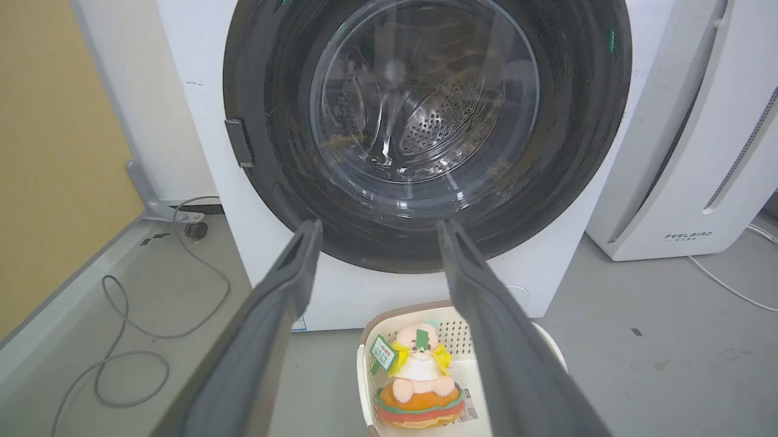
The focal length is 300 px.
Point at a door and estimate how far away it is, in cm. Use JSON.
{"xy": [565, 121], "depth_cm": 37.0}
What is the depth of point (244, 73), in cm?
33.0
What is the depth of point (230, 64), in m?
0.323
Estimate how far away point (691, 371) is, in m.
0.562
